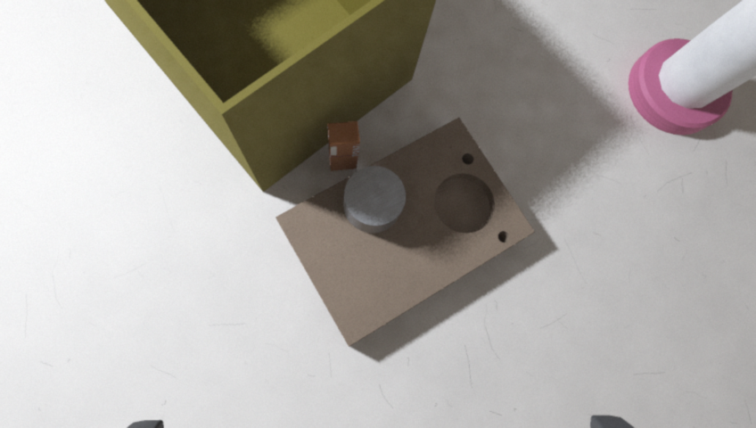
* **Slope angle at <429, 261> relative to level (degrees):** 0°
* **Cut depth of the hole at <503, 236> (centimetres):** 1.7 cm
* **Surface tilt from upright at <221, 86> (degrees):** 90°
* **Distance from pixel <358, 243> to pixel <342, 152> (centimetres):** 7.2 cm
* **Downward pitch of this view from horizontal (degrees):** 76°
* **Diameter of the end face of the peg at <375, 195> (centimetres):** 4.6 cm
